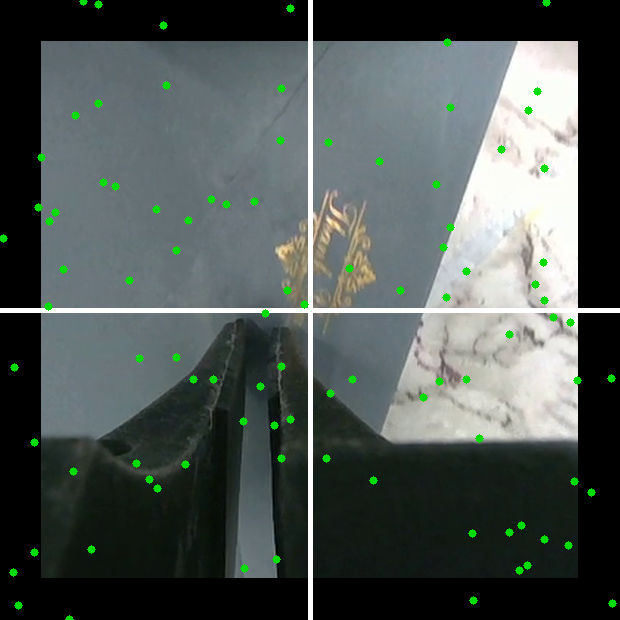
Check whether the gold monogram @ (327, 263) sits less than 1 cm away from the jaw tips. Nope.
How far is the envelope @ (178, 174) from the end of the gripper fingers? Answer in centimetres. 5 cm.
